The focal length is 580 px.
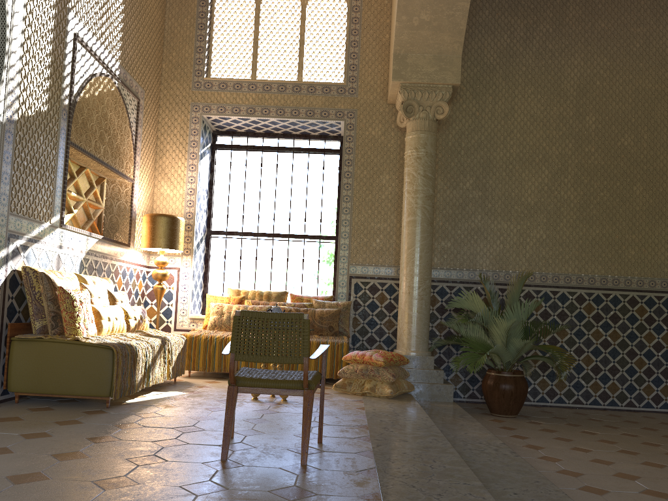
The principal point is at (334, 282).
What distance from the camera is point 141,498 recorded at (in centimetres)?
363

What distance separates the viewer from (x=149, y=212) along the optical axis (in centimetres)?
1113

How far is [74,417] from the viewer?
5.98m

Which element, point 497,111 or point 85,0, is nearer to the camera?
point 85,0

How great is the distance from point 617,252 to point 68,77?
9.82 m

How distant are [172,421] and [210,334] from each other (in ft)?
12.9

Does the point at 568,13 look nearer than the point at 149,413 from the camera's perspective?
No

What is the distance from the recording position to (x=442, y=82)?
1018 centimetres

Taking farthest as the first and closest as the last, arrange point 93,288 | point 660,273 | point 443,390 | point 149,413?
1. point 660,273
2. point 443,390
3. point 93,288
4. point 149,413

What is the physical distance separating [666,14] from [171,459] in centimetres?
1224

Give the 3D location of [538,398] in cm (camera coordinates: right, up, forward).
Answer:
(388, -219, 1095)

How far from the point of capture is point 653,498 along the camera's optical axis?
5411 mm

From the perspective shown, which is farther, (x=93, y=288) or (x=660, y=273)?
(x=660, y=273)

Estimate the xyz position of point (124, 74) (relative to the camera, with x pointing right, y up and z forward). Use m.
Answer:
(-3.49, 3.47, 9.62)

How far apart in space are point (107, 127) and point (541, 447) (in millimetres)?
7869

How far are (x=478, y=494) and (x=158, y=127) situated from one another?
31.8ft

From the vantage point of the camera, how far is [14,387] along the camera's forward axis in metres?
6.55

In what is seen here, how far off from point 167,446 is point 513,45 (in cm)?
1007

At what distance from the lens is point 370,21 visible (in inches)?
449

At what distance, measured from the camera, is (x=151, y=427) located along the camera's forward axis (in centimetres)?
571

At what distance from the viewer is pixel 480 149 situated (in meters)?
11.2

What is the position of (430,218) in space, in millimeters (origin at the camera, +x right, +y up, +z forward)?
(1733, 1155, 10331)

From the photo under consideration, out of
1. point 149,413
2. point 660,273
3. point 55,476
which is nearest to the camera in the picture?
point 55,476
